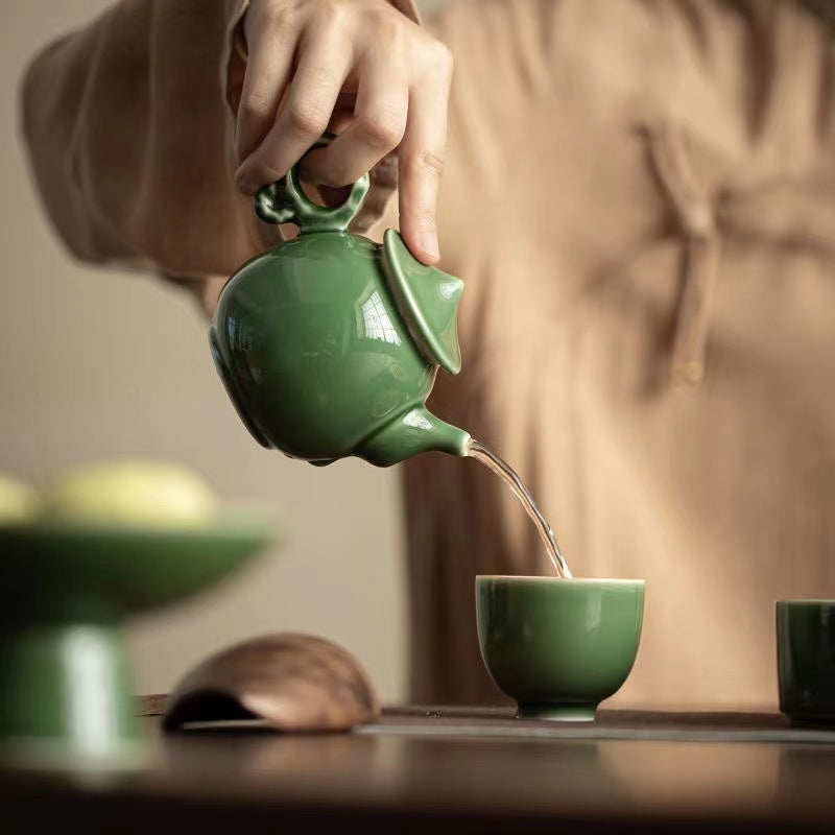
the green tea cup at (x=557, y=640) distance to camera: 906 mm
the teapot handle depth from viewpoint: 914 mm
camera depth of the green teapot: 876 mm
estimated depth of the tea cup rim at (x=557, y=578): 894 mm
